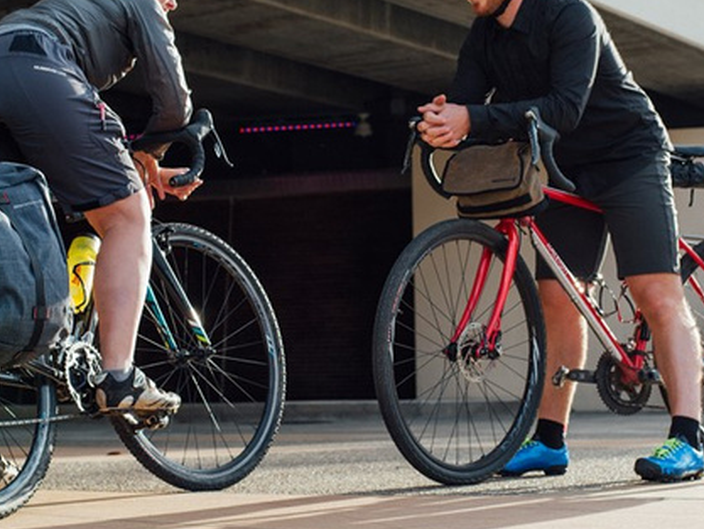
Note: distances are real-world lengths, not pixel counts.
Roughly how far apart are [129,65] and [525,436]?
1846 mm

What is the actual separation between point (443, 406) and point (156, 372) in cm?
161

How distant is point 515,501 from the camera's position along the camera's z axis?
458 centimetres

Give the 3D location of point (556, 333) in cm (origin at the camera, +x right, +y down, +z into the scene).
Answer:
(69, 24, 555)

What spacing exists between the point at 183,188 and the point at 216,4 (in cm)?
1092

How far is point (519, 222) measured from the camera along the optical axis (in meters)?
5.38

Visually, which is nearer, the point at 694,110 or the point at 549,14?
the point at 549,14

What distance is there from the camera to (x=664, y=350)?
5419 mm

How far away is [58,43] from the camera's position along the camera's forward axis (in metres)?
4.27

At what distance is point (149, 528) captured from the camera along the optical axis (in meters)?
3.89

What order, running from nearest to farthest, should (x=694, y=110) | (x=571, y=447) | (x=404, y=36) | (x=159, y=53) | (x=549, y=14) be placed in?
1. (x=159, y=53)
2. (x=549, y=14)
3. (x=571, y=447)
4. (x=404, y=36)
5. (x=694, y=110)

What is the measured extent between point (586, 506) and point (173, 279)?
145 cm

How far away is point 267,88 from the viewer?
19980 millimetres

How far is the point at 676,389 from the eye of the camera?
5392 millimetres

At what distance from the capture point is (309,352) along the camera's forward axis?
2529 centimetres

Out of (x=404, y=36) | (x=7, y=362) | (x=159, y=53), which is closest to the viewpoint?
(x=7, y=362)

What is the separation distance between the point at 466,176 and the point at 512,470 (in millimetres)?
1003

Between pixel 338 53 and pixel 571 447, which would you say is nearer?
pixel 571 447

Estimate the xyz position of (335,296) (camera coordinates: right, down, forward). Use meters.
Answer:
(-0.26, 0.50, 25.17)

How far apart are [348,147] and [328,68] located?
15.0 feet

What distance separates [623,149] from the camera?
5.50 m

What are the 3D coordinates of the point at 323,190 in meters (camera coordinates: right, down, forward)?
(-0.43, -1.11, 24.38)

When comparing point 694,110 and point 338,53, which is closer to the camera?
point 338,53
